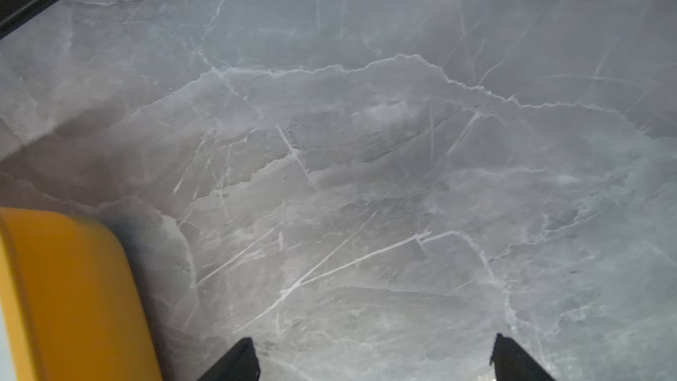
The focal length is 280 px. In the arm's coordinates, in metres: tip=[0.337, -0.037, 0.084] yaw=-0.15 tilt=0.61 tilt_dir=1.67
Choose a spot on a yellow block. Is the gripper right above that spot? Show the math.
Yellow block: at (81, 343)
Where the gripper would land: (400, 301)
Gap right in the image ≈ -0.161 m
Gap up in the image ≈ -0.016 m
Image right, in the arm's axes = (cos(yaw), sin(yaw)) = (cos(-0.15), sin(-0.15)) = (0.989, -0.149)
Image up, in the arm's axes = (-sin(yaw), cos(yaw)) = (0.149, 0.989)
Move = gap right × image right + gap up × image up = -0.161 × (0.989, -0.149) + (-0.016) × (0.149, 0.989) = (-0.162, 0.008) m
Target = tip + move = (0.337, -0.037) + (-0.162, 0.008) = (0.175, -0.029) m
Length of the move = √((-0.162)² + 0.008²) = 0.162 m
Lined up (within 0.02 m)? 0.162 ≥ 0.02, so no
